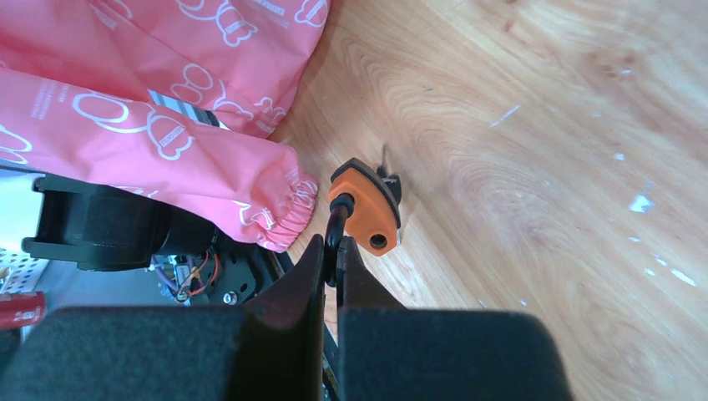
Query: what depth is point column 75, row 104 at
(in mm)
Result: 194 mm
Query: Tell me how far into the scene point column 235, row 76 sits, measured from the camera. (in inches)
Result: 11.4 in
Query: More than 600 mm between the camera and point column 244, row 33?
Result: no
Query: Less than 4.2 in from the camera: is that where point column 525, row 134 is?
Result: no
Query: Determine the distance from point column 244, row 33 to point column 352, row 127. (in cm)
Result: 11.3 cm
